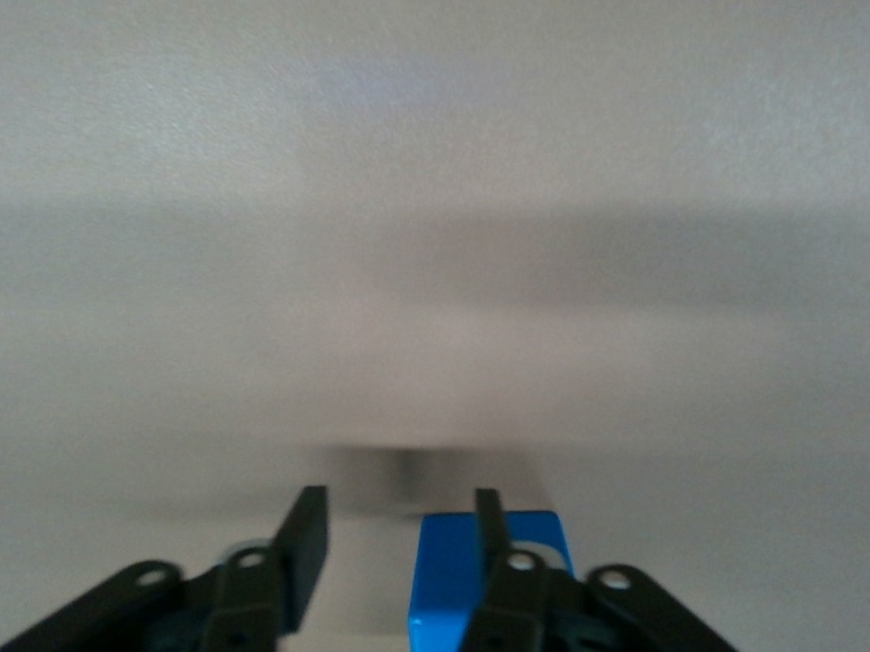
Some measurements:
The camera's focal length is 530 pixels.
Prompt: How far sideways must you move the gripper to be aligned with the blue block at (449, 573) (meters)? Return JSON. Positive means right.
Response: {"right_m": 0.014}

